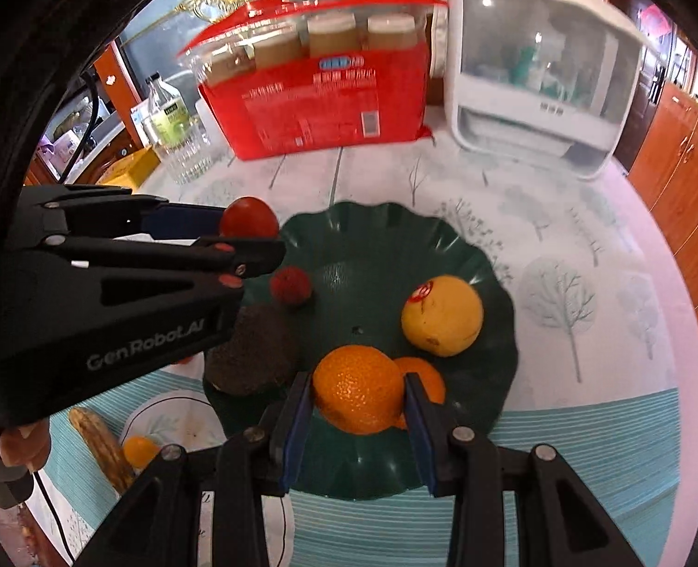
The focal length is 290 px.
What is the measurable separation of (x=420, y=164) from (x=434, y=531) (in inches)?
14.71

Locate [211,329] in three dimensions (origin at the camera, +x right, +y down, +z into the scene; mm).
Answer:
(-36, 11, 67)

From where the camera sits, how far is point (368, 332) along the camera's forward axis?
20.9 cm

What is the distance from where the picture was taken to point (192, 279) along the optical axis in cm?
6.7

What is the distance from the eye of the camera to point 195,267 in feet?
0.26

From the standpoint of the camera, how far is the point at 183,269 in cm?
7.7

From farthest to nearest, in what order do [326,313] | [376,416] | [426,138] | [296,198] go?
1. [426,138]
2. [296,198]
3. [326,313]
4. [376,416]

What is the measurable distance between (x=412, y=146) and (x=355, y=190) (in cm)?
12.4

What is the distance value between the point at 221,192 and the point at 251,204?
265 mm

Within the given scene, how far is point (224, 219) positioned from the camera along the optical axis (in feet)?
0.45

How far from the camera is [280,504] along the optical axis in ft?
0.50

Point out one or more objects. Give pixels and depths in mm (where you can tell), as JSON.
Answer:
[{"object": "white plate", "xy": [171, 428], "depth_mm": 189}, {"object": "small red fruit", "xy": [290, 285], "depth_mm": 218}, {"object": "small orange fruit", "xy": [141, 451], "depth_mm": 156}, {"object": "large orange", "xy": [359, 387], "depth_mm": 99}, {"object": "banana", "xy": [101, 444]}, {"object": "sticker", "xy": [421, 291], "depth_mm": 176}]

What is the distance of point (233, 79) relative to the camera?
256mm

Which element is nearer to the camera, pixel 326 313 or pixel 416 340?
pixel 416 340

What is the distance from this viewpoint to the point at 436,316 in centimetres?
16.4

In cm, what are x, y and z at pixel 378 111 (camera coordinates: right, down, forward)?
(3.5, -22.0, 31.1)

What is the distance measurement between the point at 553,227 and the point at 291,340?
293mm

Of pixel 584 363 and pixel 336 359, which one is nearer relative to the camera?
pixel 336 359
